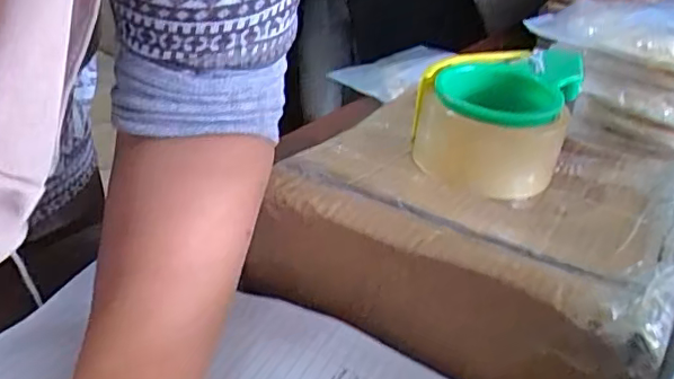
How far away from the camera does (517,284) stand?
305 millimetres

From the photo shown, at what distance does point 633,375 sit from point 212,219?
0.674ft

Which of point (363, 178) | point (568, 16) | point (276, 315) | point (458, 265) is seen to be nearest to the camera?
point (458, 265)

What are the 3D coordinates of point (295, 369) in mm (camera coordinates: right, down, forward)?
(-21, 92, 322)

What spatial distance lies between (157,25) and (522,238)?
0.720 feet

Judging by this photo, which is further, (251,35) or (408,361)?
(408,361)

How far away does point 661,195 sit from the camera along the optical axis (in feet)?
1.279

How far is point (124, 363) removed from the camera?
0.829ft

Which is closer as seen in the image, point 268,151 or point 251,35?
point 251,35

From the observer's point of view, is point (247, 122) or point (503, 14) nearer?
point (247, 122)

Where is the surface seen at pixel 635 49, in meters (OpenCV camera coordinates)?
(0.263, -0.124, 0.555)

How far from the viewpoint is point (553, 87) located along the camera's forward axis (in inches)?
15.77

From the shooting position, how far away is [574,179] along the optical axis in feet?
1.363

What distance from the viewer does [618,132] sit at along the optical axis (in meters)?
0.597

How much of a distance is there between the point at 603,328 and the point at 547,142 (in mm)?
135

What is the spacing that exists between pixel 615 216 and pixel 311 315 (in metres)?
0.187

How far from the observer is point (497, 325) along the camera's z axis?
0.315m

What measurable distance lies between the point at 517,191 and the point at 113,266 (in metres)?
0.242

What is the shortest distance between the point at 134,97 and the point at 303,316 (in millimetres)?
148

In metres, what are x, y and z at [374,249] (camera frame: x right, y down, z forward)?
(0.020, 0.032, 0.334)

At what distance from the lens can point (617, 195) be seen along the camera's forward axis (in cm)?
39.5

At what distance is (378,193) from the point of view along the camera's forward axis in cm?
37.7

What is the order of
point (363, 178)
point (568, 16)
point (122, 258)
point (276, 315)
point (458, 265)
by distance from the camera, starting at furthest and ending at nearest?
point (568, 16) > point (363, 178) > point (276, 315) > point (458, 265) > point (122, 258)
